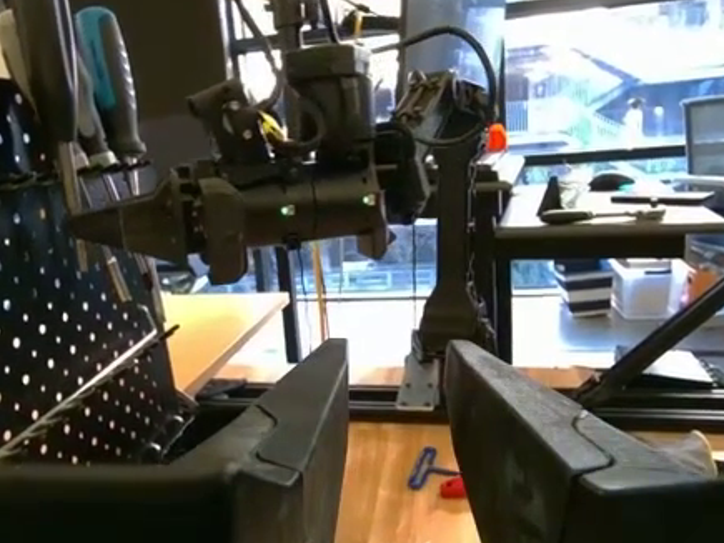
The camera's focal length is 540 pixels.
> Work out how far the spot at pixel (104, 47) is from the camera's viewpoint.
About 392 mm.
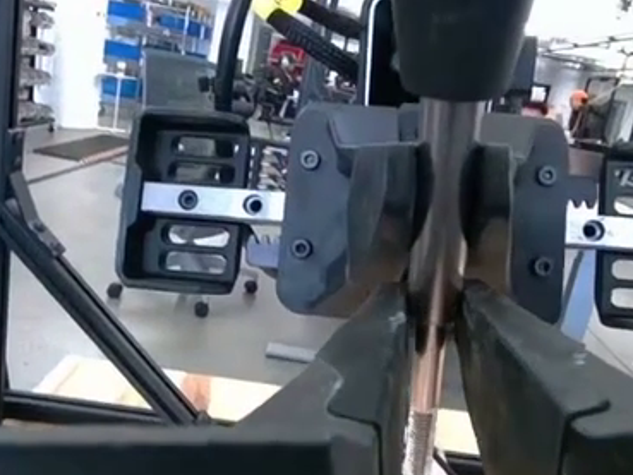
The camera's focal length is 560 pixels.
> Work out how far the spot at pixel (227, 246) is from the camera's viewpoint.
About 183 mm.
